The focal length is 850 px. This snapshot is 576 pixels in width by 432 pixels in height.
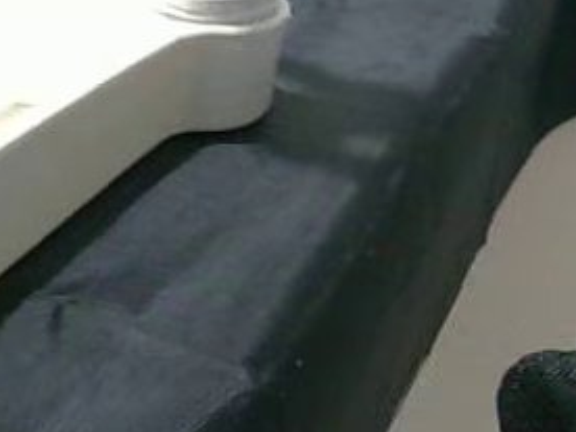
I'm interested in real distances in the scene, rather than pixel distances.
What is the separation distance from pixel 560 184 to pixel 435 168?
31.7 centimetres

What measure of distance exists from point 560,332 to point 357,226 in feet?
1.50

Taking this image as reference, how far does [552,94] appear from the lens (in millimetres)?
553

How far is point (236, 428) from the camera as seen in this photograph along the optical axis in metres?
0.18

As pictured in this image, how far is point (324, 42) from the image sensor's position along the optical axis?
0.36m

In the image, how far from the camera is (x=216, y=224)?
23.8cm

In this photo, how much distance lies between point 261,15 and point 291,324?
10.1cm

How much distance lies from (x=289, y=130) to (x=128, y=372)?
0.422 ft

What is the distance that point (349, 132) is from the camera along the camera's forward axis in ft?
0.97

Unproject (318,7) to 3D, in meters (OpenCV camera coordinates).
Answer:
(0.011, -0.093, 0.395)

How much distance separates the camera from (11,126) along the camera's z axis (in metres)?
0.20

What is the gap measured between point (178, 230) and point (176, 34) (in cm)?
6.5

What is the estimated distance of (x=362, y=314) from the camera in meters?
0.25

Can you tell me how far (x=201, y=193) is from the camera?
25.0 cm

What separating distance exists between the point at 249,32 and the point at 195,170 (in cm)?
4.4

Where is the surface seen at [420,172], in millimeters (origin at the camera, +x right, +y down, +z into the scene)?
(43, -14, 296)

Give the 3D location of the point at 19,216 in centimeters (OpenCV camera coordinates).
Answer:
(-6.8, 0.0, 20.4)

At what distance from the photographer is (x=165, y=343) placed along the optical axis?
0.637 feet
